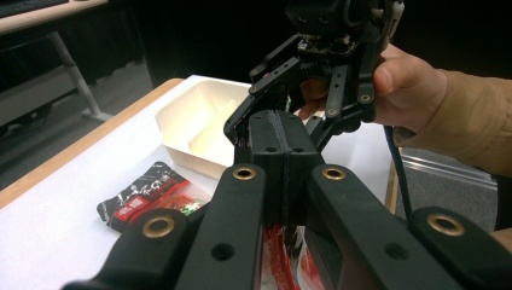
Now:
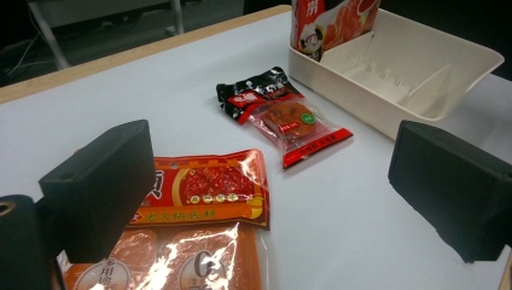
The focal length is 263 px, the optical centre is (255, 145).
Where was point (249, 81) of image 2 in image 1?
[133, 185]
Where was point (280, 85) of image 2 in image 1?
[165, 177]
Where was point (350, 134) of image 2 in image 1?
hidden
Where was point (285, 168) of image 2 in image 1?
hidden
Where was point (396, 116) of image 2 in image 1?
hidden
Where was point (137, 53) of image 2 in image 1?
[21, 186]
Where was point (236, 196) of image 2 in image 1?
out of view
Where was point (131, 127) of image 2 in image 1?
on the gripper
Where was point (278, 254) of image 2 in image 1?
out of view
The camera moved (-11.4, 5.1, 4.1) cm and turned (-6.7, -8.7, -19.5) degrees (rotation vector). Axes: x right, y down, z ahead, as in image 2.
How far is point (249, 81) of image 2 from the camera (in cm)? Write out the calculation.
Match in image 1: (133, 185)
Lens distortion: small
Corrected for the turn = (133, 185) rotated by (6.7, 8.7, 19.5) degrees = (177, 119)
Shift in x = 177 - 249 = -72 px
Pixels from centre = 177 - 255 = -78 px
Depth = (focal length * move right - pixels from centre * move ahead) / shift = (263 * (-11.4) - (-78) * 4.1) / (-72) = (-2998.2 - (-319.8)) / (-72) = -2678.4 / (-72) = 37.2 cm
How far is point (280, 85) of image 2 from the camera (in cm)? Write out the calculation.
Match in image 1: (165, 177)
Lens distortion: small
Corrected for the turn = (165, 177) rotated by (6.7, 8.7, 19.5) degrees = (207, 122)
Shift in x = 207 - 280 = -73 px
Pixels from centre = 207 - 255 = -48 px
Depth = (focal length * move right - pixels from centre * move ahead) / shift = (263 * (-11.4) - (-48) * 4.1) / (-73) = (-2998.2 - (-196.8)) / (-73) = -2801.4 / (-73) = 38.4 cm
